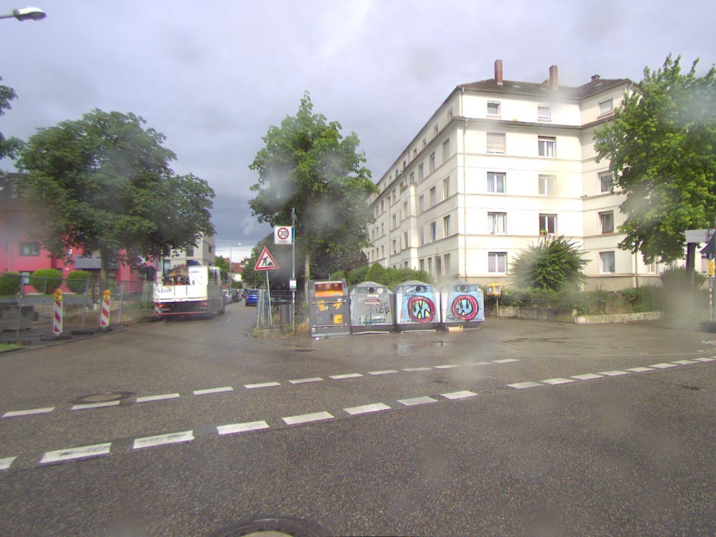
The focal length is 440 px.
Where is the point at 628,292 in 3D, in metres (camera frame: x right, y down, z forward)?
(11.53, 1.00, 18.15)

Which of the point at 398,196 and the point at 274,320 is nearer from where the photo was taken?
the point at 274,320

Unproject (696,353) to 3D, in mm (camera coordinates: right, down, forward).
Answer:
(6955, 1674, 8696)

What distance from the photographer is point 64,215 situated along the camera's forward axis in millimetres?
20314

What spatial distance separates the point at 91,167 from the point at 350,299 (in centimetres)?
1642

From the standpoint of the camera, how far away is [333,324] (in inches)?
542

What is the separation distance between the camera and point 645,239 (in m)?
19.2

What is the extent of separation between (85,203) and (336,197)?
13123 mm

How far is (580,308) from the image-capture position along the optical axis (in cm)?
1625

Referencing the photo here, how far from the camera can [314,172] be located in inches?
599

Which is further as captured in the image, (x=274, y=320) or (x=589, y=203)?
(x=589, y=203)

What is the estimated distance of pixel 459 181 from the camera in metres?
33.3

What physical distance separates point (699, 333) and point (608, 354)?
18.0ft

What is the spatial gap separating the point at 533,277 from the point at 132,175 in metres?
21.3

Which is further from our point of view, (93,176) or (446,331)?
(93,176)

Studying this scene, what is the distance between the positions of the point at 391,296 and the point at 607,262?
85.6 feet

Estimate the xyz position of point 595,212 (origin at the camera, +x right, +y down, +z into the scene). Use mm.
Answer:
(18732, -4210, 33802)

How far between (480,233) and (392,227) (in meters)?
21.3

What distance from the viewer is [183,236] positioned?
28.4 metres

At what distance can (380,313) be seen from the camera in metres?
14.2

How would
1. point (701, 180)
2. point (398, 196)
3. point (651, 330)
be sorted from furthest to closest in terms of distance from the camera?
point (398, 196), point (701, 180), point (651, 330)

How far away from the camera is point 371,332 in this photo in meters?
14.0

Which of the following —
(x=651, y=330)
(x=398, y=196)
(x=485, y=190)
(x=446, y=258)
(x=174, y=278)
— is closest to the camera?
(x=651, y=330)
